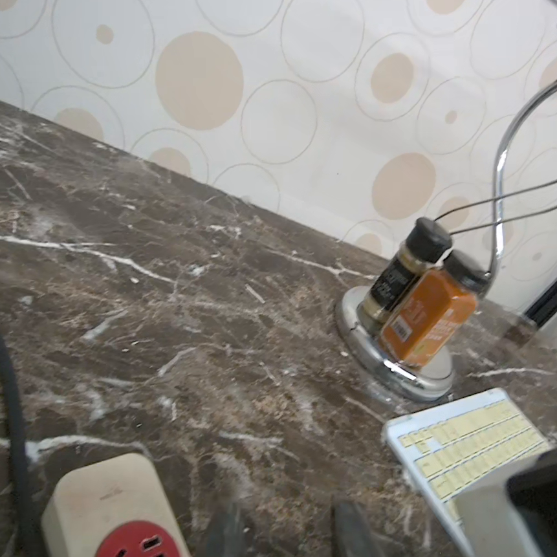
Length of the orange spice jar (longest side) in mm?
111mm
Calculate the distance from the orange spice jar near 441,303 to the beige power strip near 109,494. (in mm)
298mm
What's the depth to the beige power strip in mm?
196mm
